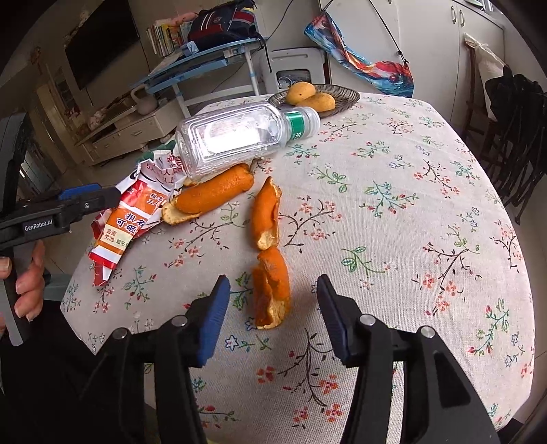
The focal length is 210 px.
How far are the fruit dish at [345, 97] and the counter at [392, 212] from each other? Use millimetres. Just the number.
269

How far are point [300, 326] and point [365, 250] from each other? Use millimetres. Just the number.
68

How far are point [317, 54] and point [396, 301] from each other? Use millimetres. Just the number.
1217

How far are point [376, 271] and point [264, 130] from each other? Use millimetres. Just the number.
154

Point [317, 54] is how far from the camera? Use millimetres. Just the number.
812

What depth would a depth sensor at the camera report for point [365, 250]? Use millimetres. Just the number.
137

